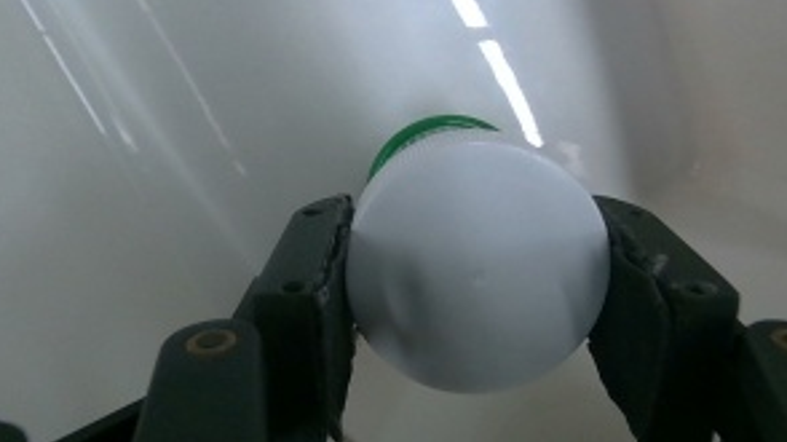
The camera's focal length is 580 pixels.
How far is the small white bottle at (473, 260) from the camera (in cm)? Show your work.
Real span ≈ 3.9 cm
Edges: (409, 376), (534, 152)
Apparent span = √((534 − 409)² + (376 − 152)²) = 257 px
Distance = focal length × real span ÷ apparent span = 580 × 3.9 ÷ 257 = 8.8 cm
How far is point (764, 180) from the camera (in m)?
0.177
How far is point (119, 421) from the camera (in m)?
0.067
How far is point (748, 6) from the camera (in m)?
0.161
